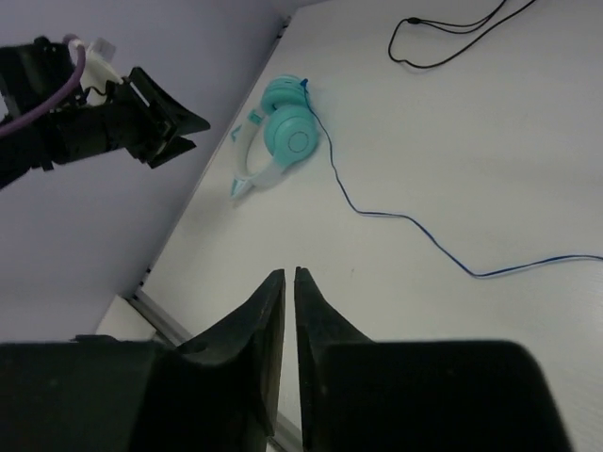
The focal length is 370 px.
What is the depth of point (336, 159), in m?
0.55
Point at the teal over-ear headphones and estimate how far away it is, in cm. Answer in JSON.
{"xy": [289, 131], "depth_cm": 54.4}
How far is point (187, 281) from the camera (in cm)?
64.3
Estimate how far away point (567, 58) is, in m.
0.41
